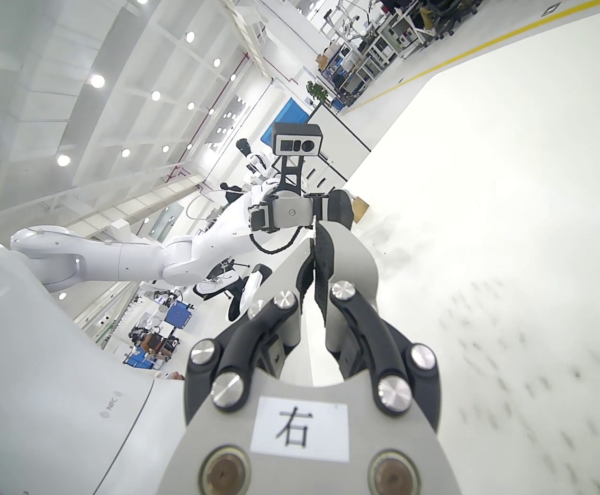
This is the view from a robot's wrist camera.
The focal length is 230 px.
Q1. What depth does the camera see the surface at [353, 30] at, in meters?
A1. ~4.366 m

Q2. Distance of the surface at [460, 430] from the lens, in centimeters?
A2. ~14.4 cm

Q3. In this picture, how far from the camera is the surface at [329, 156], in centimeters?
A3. ~197.1 cm

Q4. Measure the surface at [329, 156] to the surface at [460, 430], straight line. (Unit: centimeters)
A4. ~206.1 cm

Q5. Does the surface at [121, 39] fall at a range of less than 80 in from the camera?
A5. no

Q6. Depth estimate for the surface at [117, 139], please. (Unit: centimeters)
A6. ~399.0 cm

